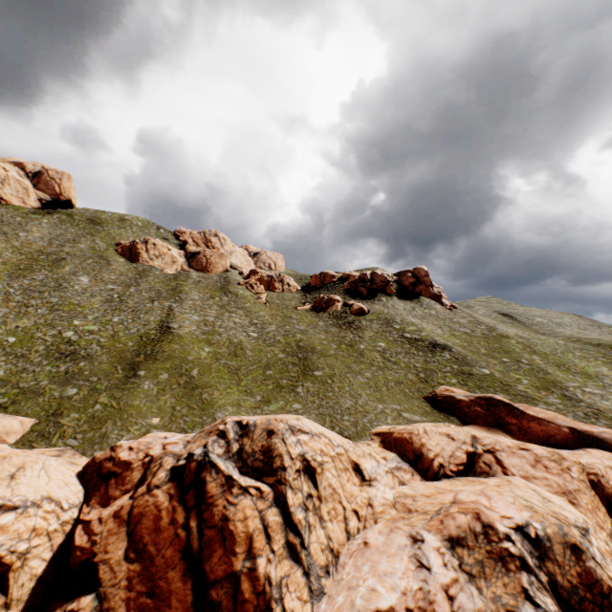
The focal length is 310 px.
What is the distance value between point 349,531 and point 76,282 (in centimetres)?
5751

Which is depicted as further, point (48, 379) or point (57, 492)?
point (48, 379)

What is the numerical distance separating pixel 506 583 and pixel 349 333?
3928 centimetres

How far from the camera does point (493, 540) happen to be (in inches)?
601

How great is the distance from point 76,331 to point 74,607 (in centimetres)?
3589

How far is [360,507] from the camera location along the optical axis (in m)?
19.9

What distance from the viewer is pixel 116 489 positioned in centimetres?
1883

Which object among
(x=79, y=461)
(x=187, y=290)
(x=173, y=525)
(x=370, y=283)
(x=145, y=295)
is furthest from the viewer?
(x=370, y=283)

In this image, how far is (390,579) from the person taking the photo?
1403 cm

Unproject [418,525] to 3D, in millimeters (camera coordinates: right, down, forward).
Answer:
(6592, 12876, 17953)

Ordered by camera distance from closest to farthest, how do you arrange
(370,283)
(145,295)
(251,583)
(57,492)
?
(251,583) → (57,492) → (145,295) → (370,283)

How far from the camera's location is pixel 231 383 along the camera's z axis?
35.9 m

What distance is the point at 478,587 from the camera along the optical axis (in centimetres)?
1401

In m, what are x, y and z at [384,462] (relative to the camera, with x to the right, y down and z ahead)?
(6.36, 12.60, 24.66)

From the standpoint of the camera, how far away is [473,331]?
56062 mm

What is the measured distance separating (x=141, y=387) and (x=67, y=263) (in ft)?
133

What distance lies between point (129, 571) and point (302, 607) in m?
8.86

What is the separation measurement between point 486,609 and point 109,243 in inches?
3349

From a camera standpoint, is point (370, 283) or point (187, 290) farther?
point (370, 283)

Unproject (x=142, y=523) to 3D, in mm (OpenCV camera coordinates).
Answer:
(-8858, 11819, 16625)

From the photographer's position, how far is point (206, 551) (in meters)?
15.6

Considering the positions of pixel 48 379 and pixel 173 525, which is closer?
pixel 173 525

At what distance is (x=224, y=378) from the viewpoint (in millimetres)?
36719
